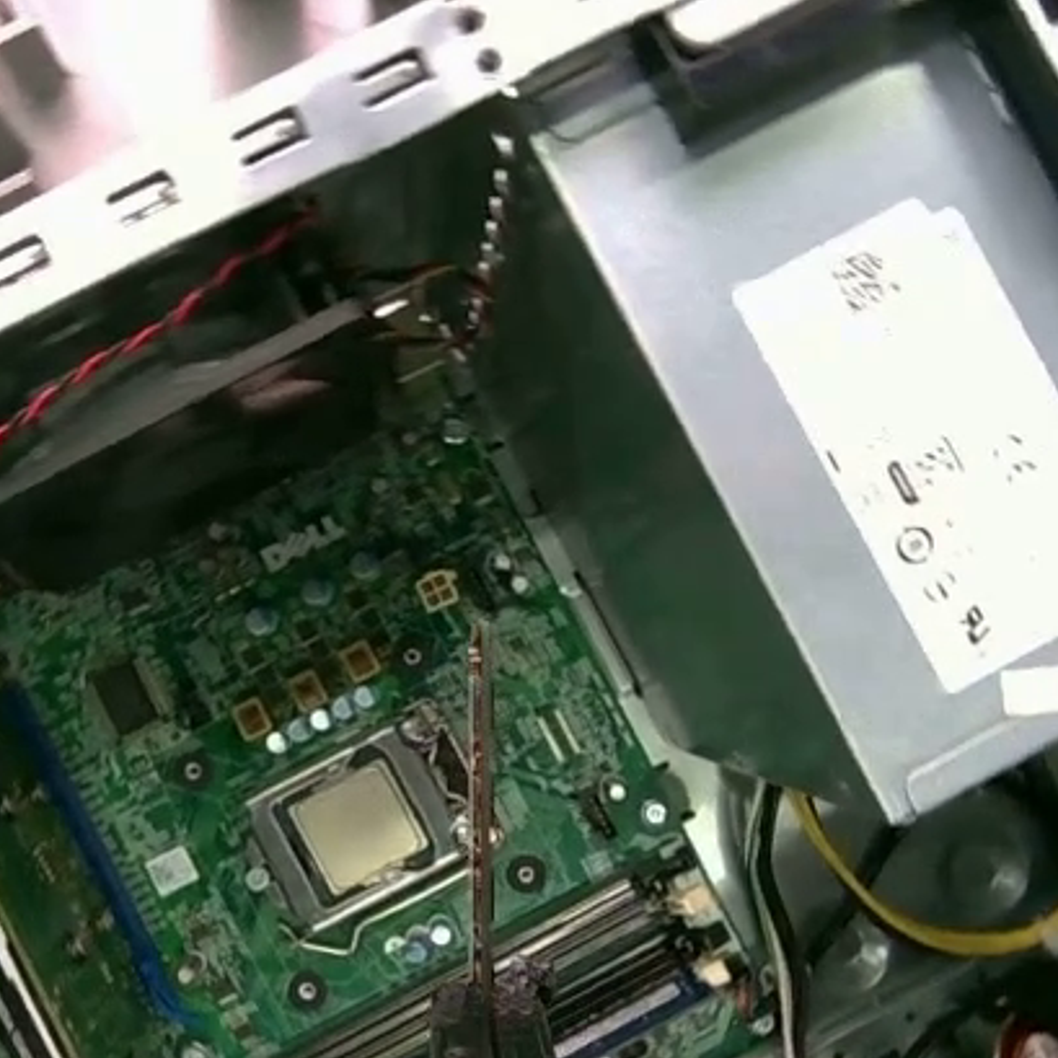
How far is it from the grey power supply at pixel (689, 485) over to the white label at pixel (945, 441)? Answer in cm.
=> 4.4 cm.
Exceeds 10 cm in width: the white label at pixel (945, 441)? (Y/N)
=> N.
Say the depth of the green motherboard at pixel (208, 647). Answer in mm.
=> 314 mm.
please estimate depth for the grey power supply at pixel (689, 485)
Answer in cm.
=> 18.7 cm.
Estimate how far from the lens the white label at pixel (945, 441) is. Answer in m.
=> 0.176 m.
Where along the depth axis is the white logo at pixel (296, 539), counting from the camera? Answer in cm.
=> 31.6 cm.
